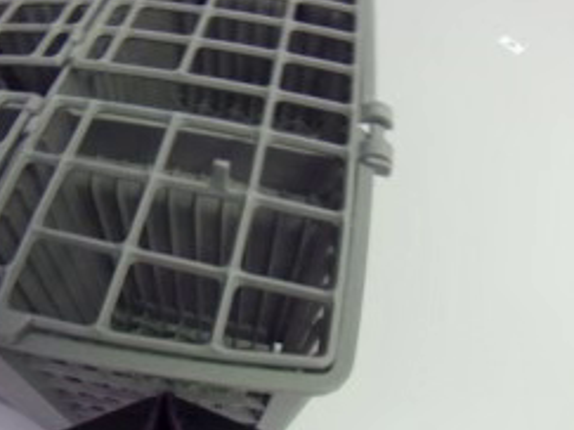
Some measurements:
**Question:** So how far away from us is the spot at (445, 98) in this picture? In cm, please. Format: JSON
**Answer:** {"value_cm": 31.6}

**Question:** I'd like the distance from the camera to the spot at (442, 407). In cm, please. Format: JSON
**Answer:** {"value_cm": 20.6}

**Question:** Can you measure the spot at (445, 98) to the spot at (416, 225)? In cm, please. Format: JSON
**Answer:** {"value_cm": 10.2}

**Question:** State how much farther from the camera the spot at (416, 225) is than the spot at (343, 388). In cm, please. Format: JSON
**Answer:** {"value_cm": 5.1}

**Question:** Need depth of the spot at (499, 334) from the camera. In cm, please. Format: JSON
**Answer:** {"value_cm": 22.9}

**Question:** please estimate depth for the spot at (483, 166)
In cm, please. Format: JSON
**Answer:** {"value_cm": 28.7}

